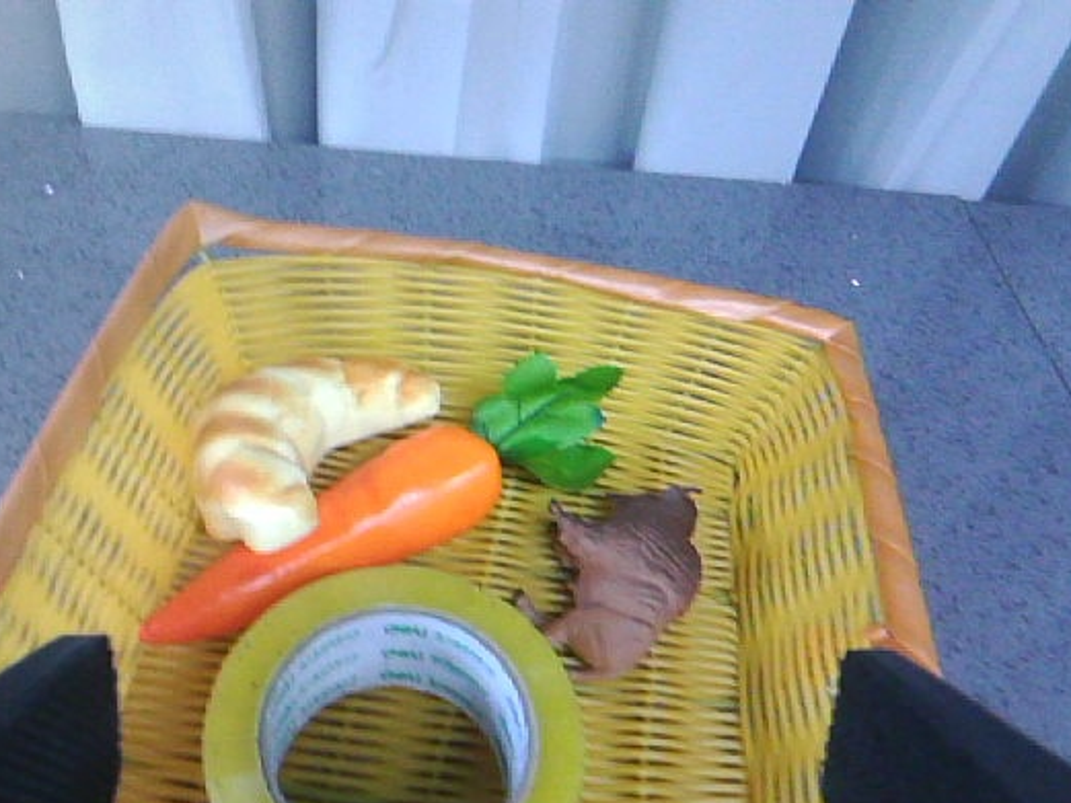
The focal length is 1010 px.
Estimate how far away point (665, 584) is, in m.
0.367
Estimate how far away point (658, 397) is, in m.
0.438
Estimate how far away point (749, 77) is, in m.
0.548
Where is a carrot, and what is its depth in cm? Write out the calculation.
Position in the image: (432, 483)
Endpoints: (141, 631), (495, 454)
Size in pixels = √((495 - 141)² + (631 - 454)²) = 396 px
Real size ≈ 14.1 cm
Distance = focal length × real size / size in pixels = 1010 × 14.1 / 396 = 36.0 cm
